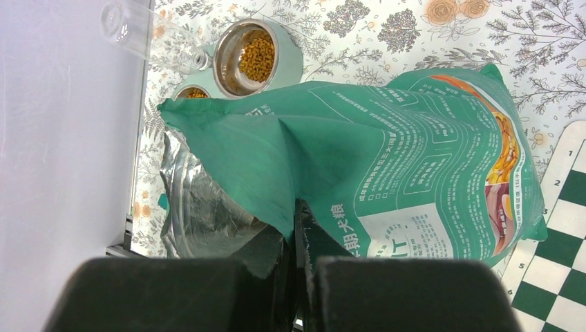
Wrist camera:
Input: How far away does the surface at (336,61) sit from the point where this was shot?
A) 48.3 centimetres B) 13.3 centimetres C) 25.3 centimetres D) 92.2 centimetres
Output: A
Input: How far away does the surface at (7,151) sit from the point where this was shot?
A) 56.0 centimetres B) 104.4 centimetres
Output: A
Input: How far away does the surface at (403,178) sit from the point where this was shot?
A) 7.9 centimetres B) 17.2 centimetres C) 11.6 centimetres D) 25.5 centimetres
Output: B
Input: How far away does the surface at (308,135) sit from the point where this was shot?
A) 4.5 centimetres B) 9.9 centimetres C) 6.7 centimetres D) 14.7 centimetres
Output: D
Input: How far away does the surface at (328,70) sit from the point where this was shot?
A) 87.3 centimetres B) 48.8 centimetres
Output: B
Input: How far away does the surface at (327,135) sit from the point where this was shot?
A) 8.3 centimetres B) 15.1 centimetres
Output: B
